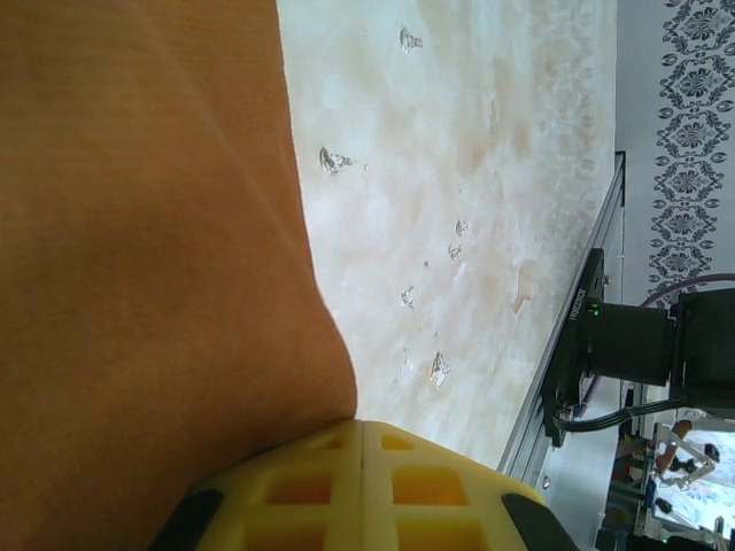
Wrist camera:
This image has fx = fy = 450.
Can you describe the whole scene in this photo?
A yellow gripper reaches over a pale, marbled tabletop, with a large sheet of brown, cloth-like material filling the left side. Small shiny flecks are scattered on the tabletop. On the right are a metal rail with black equipment and cables, a wall with a dark floral pattern, and a cluttered, bright area in the lower corner.
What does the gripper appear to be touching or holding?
The brown, cloth-like sheet
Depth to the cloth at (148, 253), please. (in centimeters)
The distance from the camera to the cloth at (148, 253) comes out to 6.7 cm.
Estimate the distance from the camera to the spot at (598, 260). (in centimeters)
The spot at (598, 260) sits 41.4 cm from the camera.
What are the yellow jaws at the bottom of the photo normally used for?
Grasping and picking up objects
